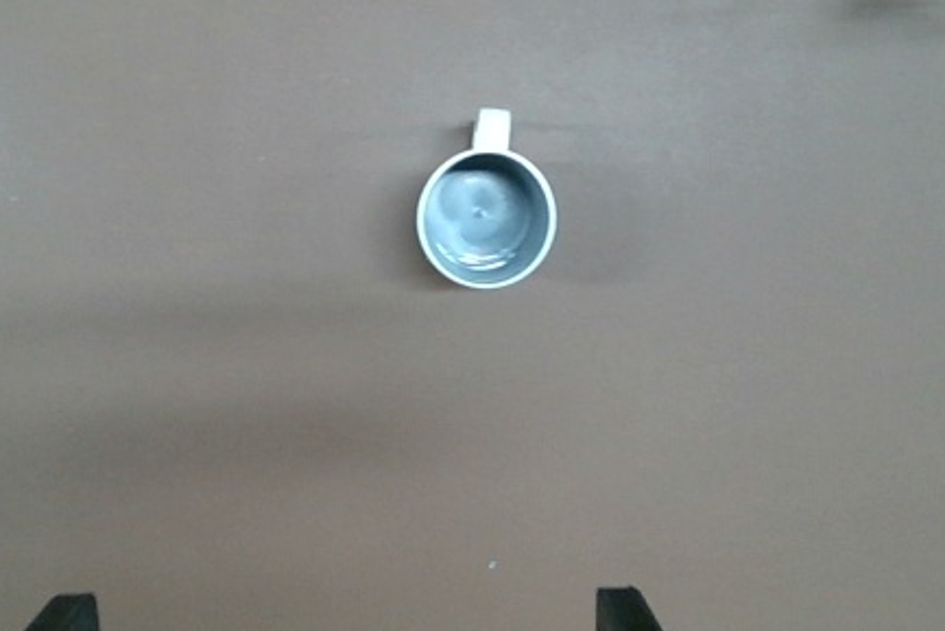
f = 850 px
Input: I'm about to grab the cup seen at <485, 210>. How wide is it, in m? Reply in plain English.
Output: The span of the cup seen at <485, 210> from edge to edge is 0.095 m.
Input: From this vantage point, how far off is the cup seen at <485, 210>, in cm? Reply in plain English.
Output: The camera sees the cup seen at <485, 210> at a depth of 60.4 cm.
